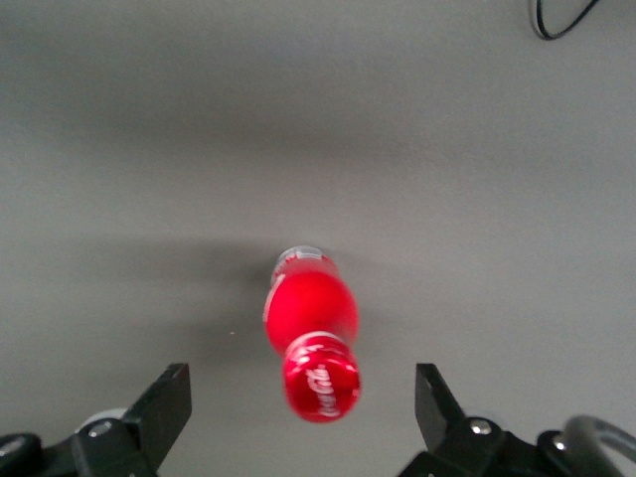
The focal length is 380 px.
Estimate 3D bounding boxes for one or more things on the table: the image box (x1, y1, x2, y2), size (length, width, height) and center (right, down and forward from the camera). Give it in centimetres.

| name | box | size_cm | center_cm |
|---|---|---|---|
| red coca-cola bottle | [263, 246, 361, 422] | [4.4, 3.9, 17.8] | [-0.7, 3.3, 22.1] |

